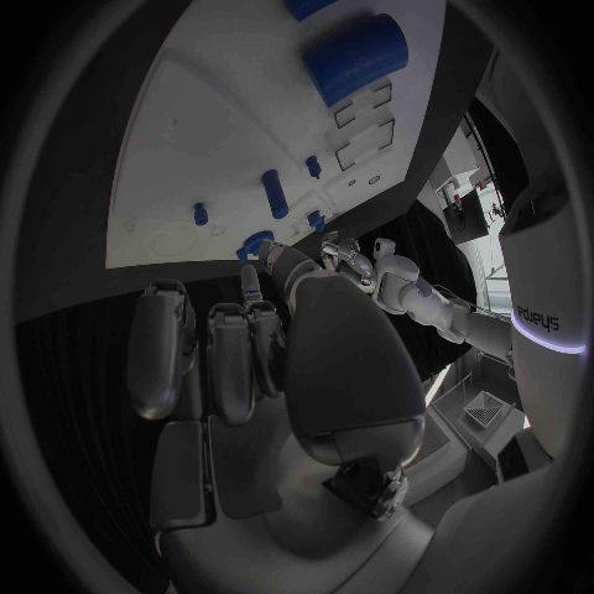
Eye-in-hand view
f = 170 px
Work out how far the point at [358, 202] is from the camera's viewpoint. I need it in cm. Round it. Around 33 cm.
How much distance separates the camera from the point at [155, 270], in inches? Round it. About 9 in from the camera.
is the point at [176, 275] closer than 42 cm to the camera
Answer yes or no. Yes.
